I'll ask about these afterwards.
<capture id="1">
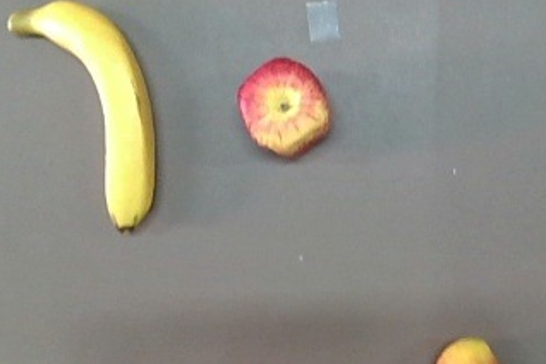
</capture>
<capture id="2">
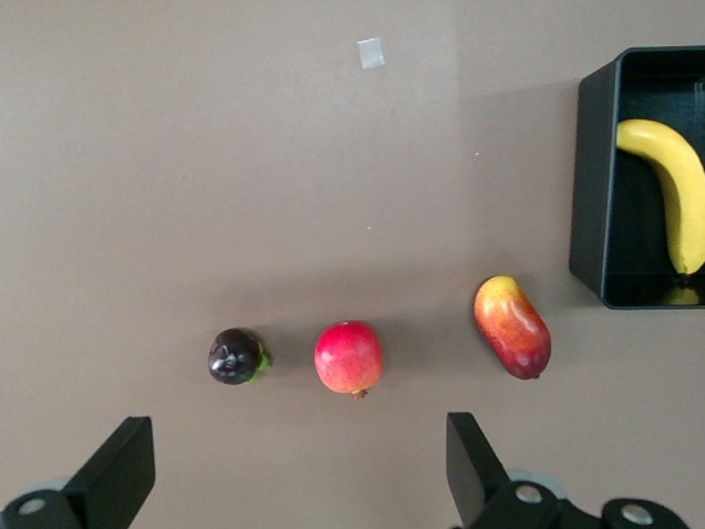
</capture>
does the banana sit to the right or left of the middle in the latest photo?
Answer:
Right
